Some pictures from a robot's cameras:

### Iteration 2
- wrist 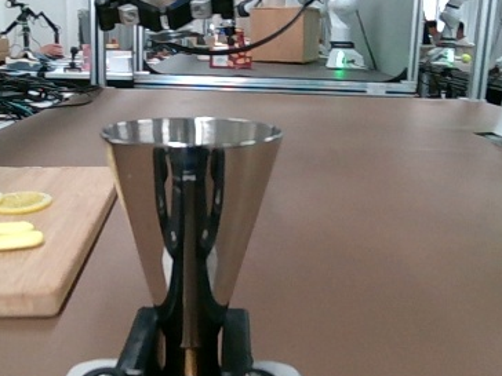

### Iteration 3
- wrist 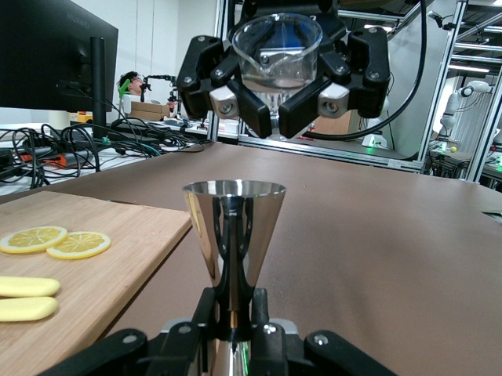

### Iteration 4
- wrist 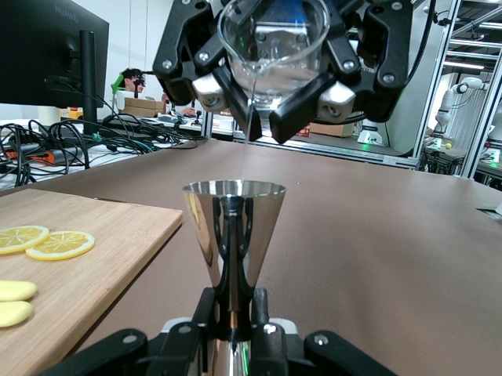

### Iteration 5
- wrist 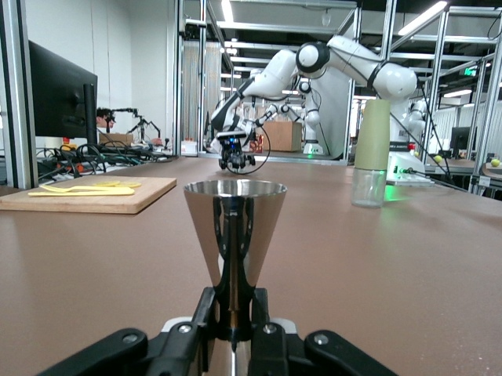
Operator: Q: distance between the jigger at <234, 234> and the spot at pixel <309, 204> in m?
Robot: ~0.561m.
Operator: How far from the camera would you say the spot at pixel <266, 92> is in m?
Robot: ~1.116m.
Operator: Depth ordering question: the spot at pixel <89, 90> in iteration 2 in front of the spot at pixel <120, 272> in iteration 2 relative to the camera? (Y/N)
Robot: N.
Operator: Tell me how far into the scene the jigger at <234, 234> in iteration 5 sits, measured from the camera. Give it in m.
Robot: ~0.122m.
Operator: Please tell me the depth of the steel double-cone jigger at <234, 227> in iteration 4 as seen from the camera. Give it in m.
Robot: ~0.120m.
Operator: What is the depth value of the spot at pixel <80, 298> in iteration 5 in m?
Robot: ~0.250m.
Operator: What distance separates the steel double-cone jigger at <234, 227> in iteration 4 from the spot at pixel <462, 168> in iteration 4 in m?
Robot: ~1.540m.
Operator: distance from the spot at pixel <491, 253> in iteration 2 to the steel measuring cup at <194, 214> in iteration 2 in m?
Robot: ~0.444m.
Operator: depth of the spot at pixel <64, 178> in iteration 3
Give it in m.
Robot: ~0.611m.
